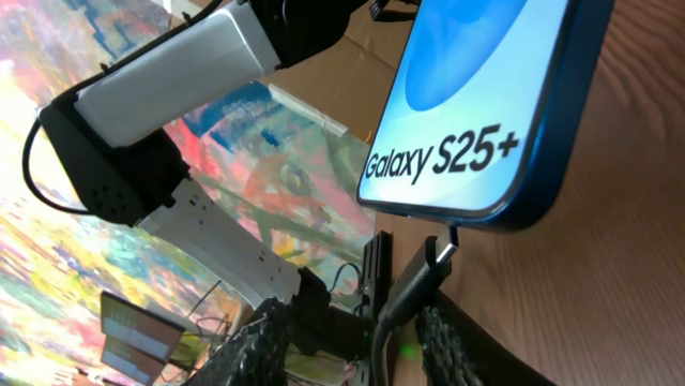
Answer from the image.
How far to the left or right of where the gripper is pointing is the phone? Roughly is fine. 29 millimeters to the right
